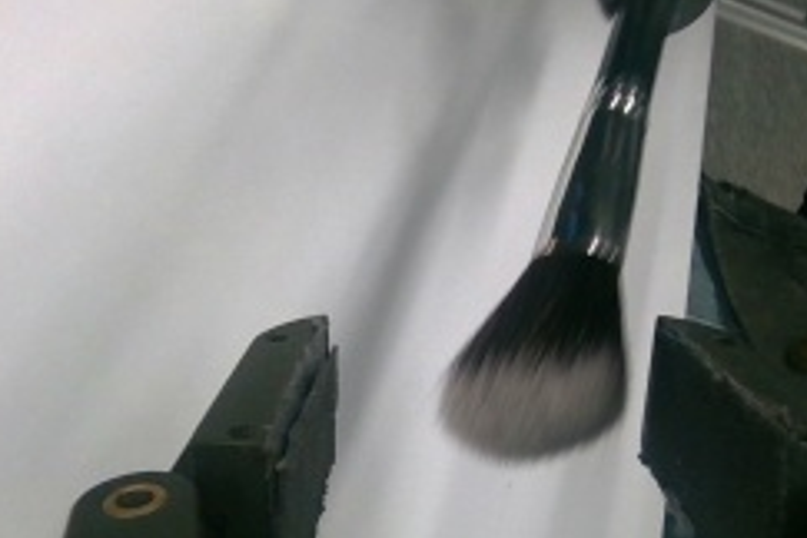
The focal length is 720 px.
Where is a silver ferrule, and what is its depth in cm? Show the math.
Position in the image: (592, 204)
Endpoints: (565, 162), (637, 176)
Size in pixels = √((637 − 565)² + (176 − 162)²) = 73 px
Physical size ≈ 1.3 cm
Depth = focal length × physical size / size in pixels = 720 × 1.3 / 73 = 12.8 cm
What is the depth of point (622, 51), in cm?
14.4
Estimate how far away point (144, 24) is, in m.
0.229
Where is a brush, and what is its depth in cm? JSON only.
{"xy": [539, 373], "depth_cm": 11.9}
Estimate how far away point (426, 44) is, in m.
0.249
